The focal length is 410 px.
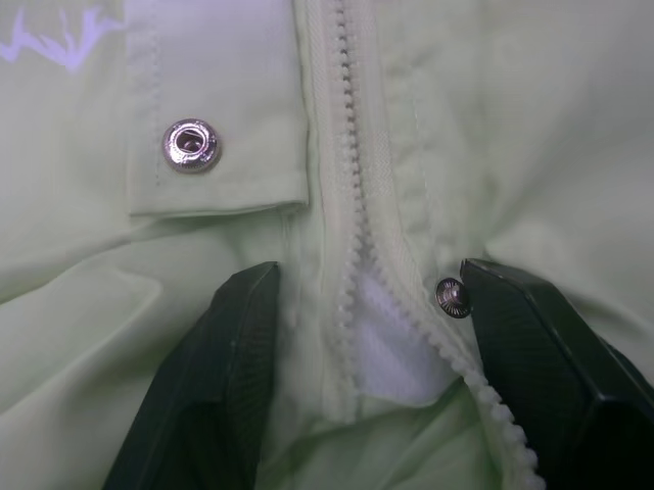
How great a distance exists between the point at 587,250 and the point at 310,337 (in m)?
0.06

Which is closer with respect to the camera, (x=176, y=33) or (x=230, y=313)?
(x=230, y=313)

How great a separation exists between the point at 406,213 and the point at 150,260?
6.0 centimetres

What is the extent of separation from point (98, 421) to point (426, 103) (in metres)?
0.10

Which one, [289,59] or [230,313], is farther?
[289,59]

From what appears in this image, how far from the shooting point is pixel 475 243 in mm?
97

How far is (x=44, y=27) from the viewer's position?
0.397 feet

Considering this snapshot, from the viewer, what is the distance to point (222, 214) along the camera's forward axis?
99 millimetres

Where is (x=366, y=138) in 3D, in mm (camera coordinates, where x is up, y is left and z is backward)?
(26, -10, -98)

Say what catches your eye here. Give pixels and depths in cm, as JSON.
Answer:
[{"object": "snap", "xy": [191, 145], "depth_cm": 9.4}, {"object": "zipper teeth", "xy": [353, 133], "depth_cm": 9.8}]

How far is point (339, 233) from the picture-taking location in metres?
0.09

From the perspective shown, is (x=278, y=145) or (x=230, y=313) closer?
(x=230, y=313)

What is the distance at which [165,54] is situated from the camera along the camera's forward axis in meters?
0.10

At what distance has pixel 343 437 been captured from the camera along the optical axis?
0.09 meters

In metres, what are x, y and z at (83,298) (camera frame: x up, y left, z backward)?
(-0.011, 0.053, -0.087)

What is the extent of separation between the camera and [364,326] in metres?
0.09

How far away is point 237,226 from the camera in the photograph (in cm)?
10.0

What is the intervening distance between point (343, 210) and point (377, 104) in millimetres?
28
